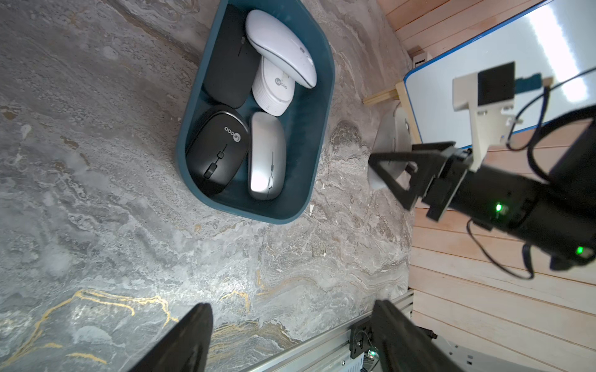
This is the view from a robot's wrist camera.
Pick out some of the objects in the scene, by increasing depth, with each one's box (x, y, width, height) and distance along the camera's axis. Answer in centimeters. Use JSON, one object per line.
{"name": "black computer mouse", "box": [186, 105, 65, 90], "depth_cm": 22.3}
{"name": "black computer mouse", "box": [203, 5, 58, 103], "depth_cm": 23.6}
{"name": "silver computer mouse", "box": [248, 112, 38, 88], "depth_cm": 26.7}
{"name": "blue plastic bin", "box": [175, 0, 160, 224], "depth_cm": 30.3}

